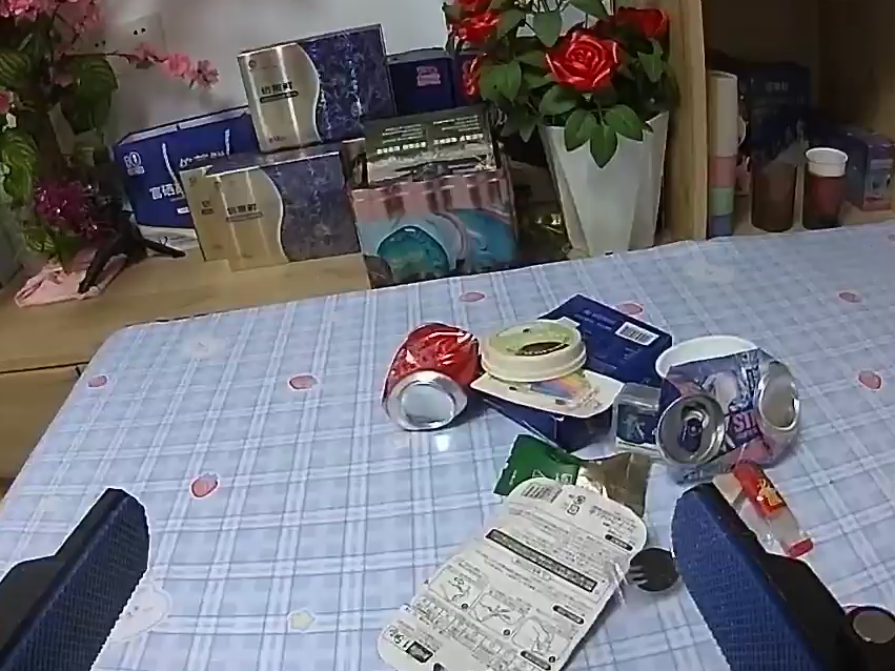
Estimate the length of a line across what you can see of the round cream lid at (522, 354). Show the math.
Actual span ≈ 8.4 cm
Edges: (483, 362), (584, 343)
Apparent span = √((584 - 483)² + (362 - 343)²) = 103 px
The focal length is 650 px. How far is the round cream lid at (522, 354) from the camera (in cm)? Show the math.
Depth = focal length · actual span / apparent span = 650 · 8.4 / 103 = 53.0 cm
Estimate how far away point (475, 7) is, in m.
0.74
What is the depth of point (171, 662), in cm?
37.0
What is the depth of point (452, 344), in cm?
57.6
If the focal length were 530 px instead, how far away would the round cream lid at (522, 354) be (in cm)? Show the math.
Depth = focal length · actual span / apparent span = 530 · 8.4 / 103 = 43.2 cm
